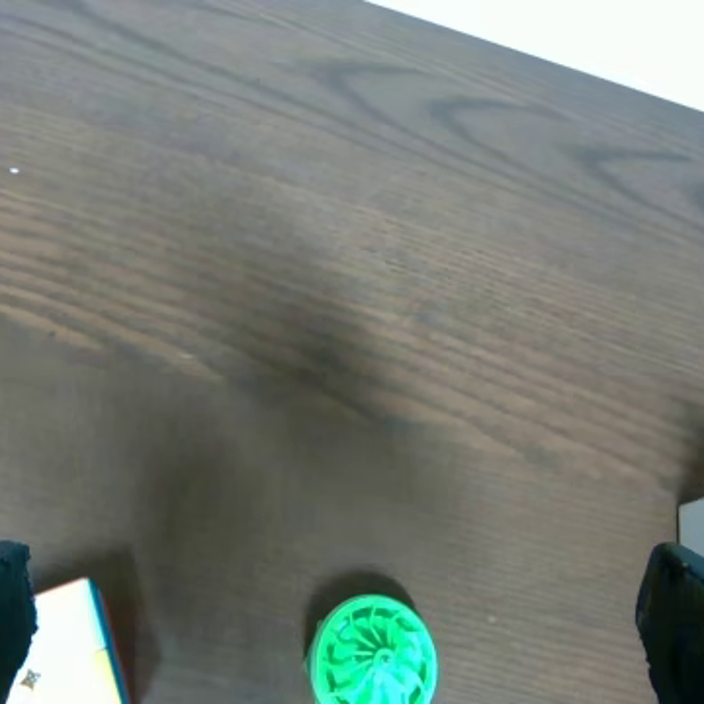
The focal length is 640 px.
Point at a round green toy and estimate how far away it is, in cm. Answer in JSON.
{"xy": [372, 652], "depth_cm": 25.3}
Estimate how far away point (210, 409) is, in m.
0.315
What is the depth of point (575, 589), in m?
0.311
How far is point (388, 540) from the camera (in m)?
0.303
